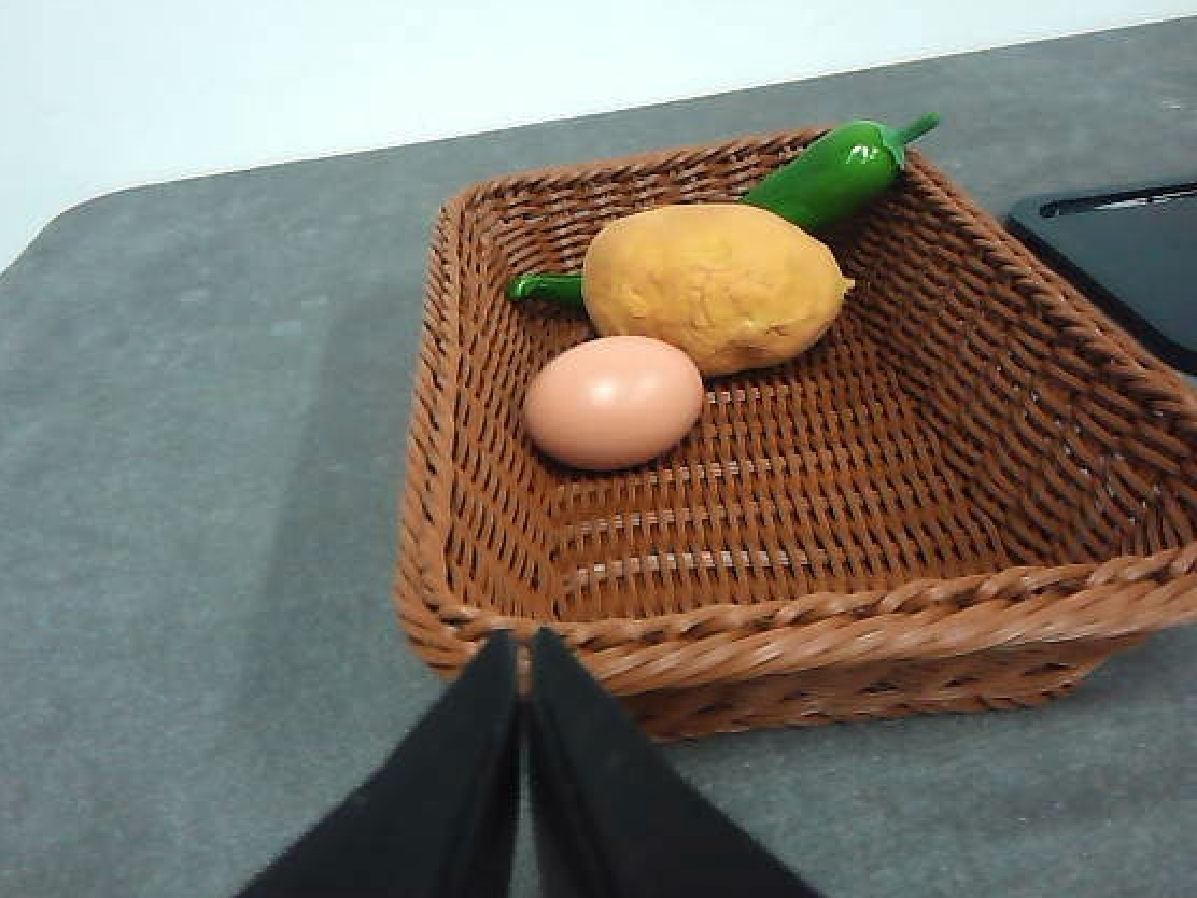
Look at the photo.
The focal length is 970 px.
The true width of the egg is 0.059 m.
